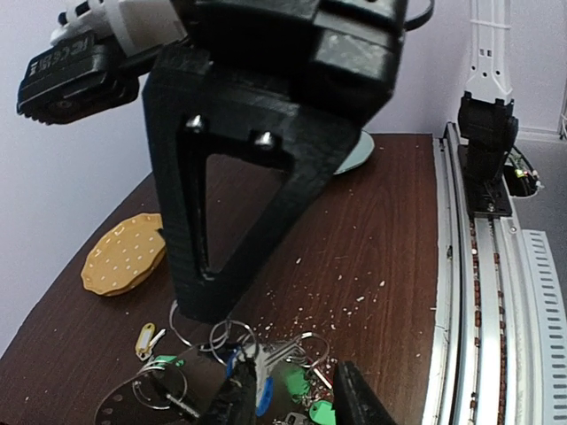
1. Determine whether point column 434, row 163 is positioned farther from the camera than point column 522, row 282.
Yes.
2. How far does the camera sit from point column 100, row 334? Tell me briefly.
14.5 inches.
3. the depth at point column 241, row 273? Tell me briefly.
Its depth is about 3.6 inches.
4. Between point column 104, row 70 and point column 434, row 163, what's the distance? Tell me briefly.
Somewhere around 20.6 inches.
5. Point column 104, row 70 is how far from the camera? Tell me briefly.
Maybe 3.2 inches.
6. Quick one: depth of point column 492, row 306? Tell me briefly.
I'd say 10.7 inches.
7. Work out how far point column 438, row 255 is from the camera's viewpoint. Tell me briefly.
13.6 inches or so.
